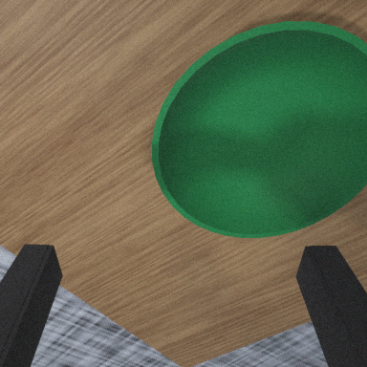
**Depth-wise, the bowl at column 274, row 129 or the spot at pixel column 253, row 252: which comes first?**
the bowl at column 274, row 129

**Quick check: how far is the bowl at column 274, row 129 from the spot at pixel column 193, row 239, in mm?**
91 mm

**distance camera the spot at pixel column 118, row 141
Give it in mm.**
177 mm

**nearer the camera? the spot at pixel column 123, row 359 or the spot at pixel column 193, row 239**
the spot at pixel column 193, row 239

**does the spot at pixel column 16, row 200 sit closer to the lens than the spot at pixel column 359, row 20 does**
no

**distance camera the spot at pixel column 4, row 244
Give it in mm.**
215 mm

